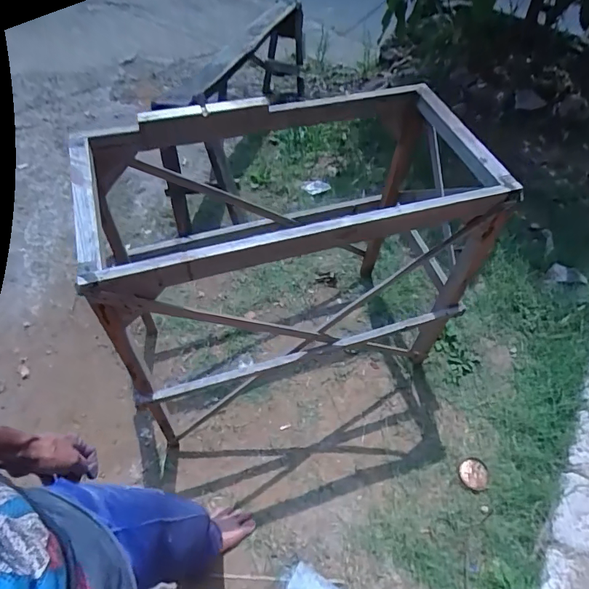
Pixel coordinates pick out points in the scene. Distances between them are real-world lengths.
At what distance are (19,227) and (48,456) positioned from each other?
143.0cm

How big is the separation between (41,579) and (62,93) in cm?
270.4

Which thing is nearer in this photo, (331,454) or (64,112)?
(331,454)

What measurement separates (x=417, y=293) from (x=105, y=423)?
1.211 metres

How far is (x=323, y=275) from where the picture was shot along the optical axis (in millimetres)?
1721

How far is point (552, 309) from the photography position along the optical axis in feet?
5.458

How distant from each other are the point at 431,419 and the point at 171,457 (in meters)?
0.831

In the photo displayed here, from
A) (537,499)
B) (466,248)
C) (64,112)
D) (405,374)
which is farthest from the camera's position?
(64,112)

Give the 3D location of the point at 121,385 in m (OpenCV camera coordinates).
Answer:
(-0.579, 0.303, 1.446)

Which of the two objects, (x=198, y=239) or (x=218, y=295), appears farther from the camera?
(x=218, y=295)

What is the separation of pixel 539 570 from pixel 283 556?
0.672 meters

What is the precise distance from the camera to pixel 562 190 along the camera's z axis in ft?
6.858

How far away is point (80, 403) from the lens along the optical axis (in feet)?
4.617

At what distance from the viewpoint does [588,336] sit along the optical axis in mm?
1570

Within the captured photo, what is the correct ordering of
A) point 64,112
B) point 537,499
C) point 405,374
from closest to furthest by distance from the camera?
1. point 537,499
2. point 405,374
3. point 64,112

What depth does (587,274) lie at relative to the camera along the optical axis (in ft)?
5.607

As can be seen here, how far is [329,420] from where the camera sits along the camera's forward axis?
1394 mm

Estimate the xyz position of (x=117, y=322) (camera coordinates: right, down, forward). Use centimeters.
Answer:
(-33.0, 5.2, 80.5)

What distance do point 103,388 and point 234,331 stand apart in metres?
0.470

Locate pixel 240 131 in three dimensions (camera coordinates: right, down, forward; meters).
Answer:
(-0.129, -0.390, 1.030)

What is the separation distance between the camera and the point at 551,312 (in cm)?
166.1

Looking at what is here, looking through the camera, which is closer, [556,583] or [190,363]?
[556,583]

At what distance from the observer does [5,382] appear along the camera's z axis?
55.17 inches
